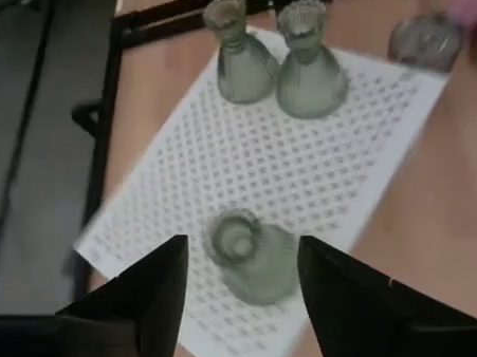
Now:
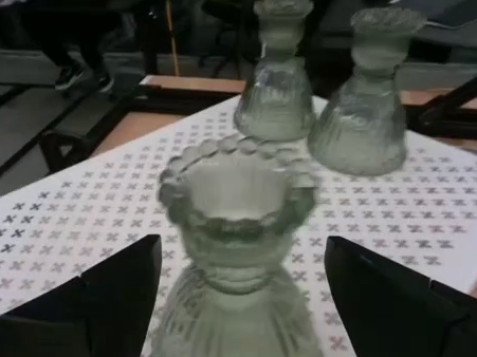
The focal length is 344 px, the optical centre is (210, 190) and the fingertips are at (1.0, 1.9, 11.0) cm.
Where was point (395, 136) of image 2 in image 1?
[336, 69]
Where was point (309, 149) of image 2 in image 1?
[279, 103]
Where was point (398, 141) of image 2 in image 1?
[340, 72]
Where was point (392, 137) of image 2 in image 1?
[335, 70]
